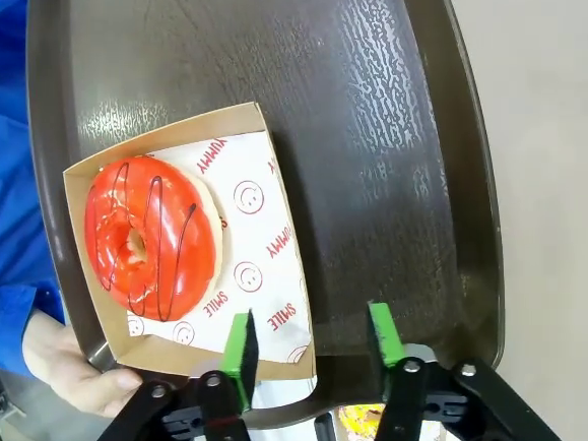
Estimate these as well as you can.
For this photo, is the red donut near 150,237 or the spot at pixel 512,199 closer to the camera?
the red donut near 150,237
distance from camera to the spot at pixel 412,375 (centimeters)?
roughly 9.5cm
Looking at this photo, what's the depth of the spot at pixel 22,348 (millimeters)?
roughly 270mm
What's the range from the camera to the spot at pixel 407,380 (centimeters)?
roughly 9.3cm
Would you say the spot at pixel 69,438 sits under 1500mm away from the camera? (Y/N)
N
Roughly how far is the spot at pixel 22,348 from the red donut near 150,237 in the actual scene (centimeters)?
roughly 24.0cm
